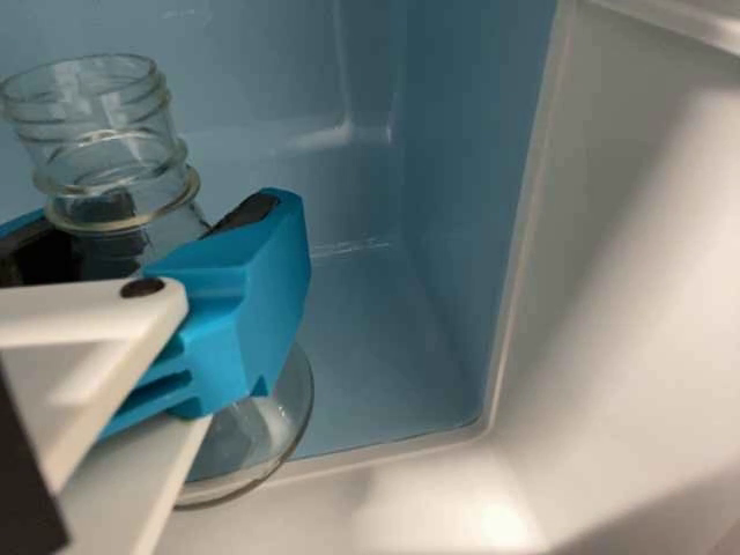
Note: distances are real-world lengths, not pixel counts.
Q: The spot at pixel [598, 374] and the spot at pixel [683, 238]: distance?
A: Approximately 4.4 cm
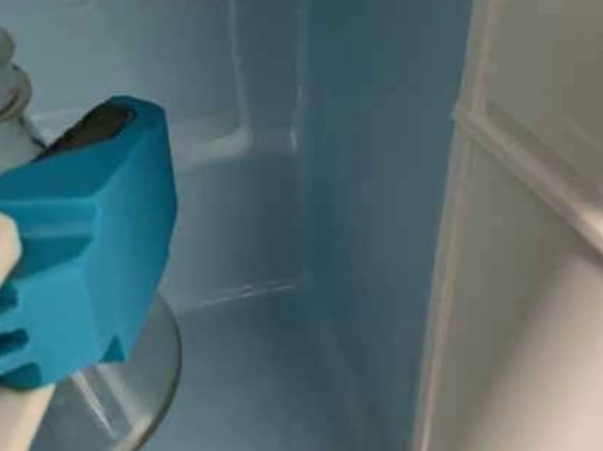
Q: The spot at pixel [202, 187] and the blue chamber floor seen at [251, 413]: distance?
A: Approximately 10.0 cm
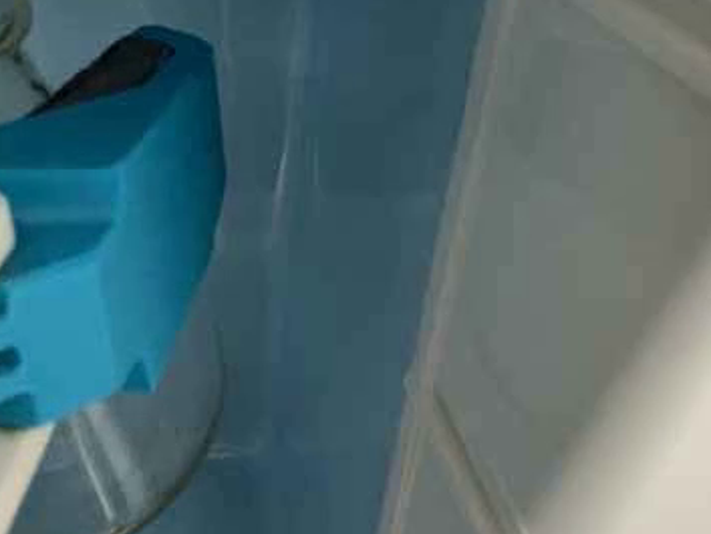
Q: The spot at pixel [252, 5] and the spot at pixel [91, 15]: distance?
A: Approximately 4.7 cm
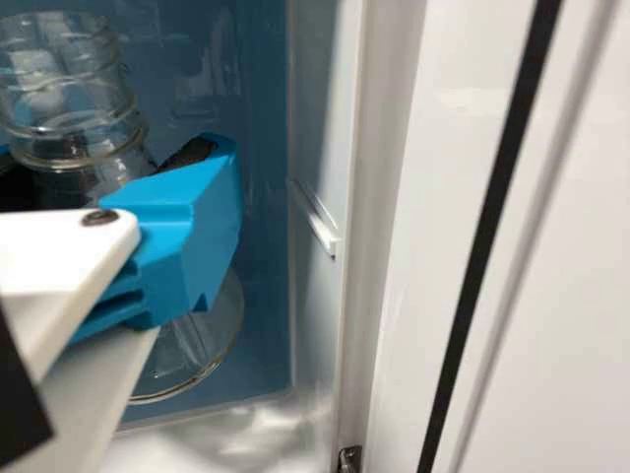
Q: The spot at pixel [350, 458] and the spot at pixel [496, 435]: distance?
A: Approximately 9.2 cm
